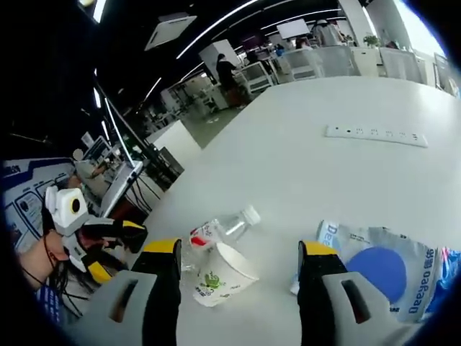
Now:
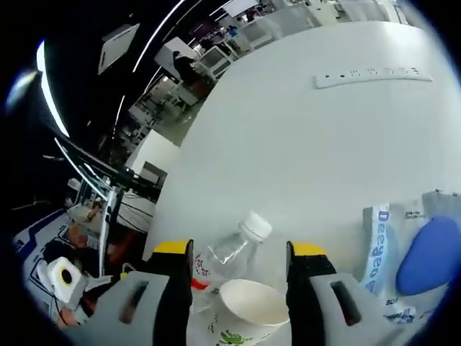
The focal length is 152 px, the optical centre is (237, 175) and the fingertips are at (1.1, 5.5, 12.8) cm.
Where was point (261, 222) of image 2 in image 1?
[255, 213]
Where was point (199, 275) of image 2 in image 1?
[203, 235]
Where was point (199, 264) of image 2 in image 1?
[205, 228]
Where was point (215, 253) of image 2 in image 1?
[220, 224]
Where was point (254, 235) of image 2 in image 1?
[250, 220]
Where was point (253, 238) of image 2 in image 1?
[248, 222]
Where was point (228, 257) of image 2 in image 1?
[229, 230]
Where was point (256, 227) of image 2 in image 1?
[252, 215]
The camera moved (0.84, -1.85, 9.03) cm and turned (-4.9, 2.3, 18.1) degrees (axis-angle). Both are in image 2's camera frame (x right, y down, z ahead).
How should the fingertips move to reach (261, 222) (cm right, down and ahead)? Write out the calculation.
Same point in image 1: (255, 213)
Lens distortion: small
Without the rotation = (255, 213) rotated by (4.9, -2.3, -18.1) degrees = (257, 193)
Shift in y = 193 − 222 = -29 px
Pixels from centre = 193 − 175 = 18 px
Depth = (focal length × move down − pixels from centre × move ahead) ÷ shift = (152 × (-1.85) − 18 × 9.03) ÷ (-29) = (-281.2 − 162.54) ÷ (-29) = -443.74 ÷ (-29) = 15.3 cm
Right of the camera ≈ 2.4 cm
Down from the camera ≈ 4.9 cm
Offset = (right, down, depth) − fingertips = (2.4, 4.9, 15.3) − (1.1, 5.5, 12.8) = (1.3, -0.6, 2.5) cm
Between the fingers? no
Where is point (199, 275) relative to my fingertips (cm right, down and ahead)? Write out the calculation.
Same point in image 1: (203, 235)
Lens distortion: too large to triangulate
Depth ≈ 13.3 cm
Right of the camera ≈ -4.0 cm
Down from the camera ≈ 10.7 cm
Offset = (right, down, depth) − fingertips = (-4.0, 10.7, 13.3) − (1.1, 5.5, 12.8) = (-5.1, 5.2, 0.5) cm
Between the fingers? no
